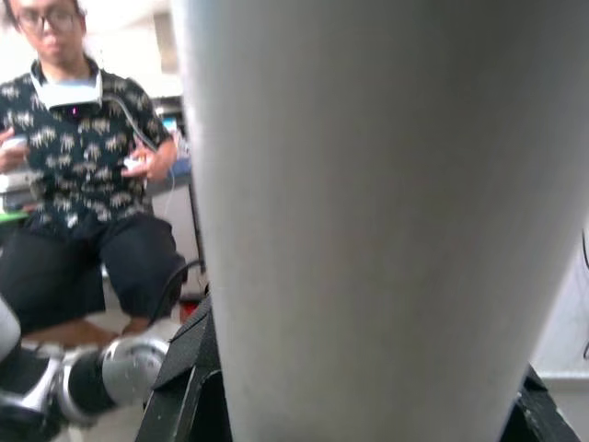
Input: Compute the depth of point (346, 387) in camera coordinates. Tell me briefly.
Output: About 58 mm.
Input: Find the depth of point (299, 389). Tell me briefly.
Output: I'd say 60 mm.
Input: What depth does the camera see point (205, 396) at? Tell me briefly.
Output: Close to 65 mm.
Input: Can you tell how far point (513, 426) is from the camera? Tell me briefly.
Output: Depth: 66 mm.
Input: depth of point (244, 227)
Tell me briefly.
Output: Point (244, 227) sits about 53 mm away.
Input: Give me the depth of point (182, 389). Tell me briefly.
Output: About 66 mm.
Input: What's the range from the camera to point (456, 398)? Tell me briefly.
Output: It's 59 mm away.
